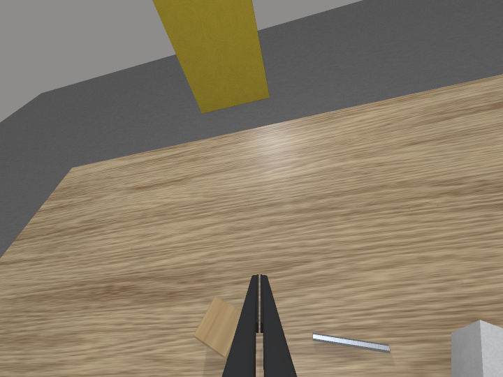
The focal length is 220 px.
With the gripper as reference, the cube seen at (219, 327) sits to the left.
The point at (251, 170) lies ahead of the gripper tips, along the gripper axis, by 12 cm.
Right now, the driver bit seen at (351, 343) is 6 cm from the gripper tips.
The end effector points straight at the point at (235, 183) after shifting 3 cm left and 4 cm up.
